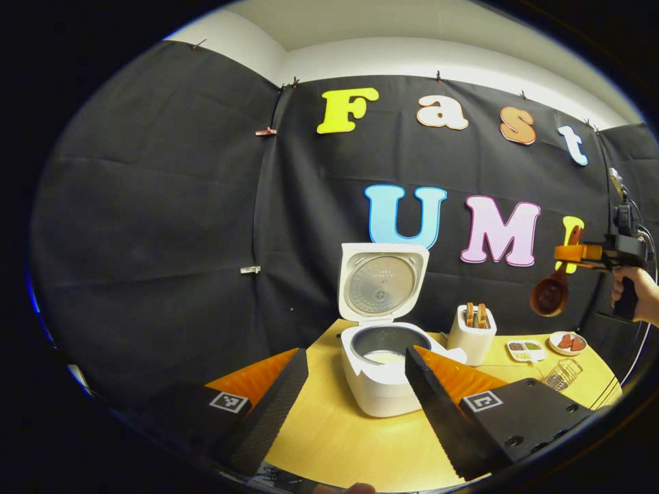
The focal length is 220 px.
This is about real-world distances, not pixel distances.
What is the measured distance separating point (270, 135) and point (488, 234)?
44.57 inches

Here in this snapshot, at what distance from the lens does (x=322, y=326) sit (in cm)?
101.1

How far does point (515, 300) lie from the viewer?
0.627 meters

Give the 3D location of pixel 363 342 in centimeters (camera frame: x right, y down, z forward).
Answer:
(8.8, 29.5, 54.3)

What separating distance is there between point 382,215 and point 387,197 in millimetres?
87

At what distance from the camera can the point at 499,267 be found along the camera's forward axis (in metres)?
0.672

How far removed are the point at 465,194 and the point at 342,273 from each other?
0.634m

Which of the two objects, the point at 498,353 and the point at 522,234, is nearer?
the point at 498,353

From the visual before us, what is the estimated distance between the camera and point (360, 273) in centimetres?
54.2

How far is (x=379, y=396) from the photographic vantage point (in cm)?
31.6

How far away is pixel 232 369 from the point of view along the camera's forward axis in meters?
0.811

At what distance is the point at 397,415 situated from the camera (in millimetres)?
333

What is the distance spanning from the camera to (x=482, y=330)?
18.53 inches

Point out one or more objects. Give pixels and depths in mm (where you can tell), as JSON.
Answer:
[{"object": "small dishes", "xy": [526, 350]}, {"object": "chopstick holder", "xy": [471, 335], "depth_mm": 479}, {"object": "rice cooker", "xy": [382, 370], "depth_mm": 337}, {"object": "desk", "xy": [351, 439]}]

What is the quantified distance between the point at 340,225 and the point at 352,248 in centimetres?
42.9

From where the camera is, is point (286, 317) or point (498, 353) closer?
point (498, 353)

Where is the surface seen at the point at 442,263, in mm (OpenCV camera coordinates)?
(448, 72, 790)

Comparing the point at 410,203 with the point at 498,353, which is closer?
the point at 498,353
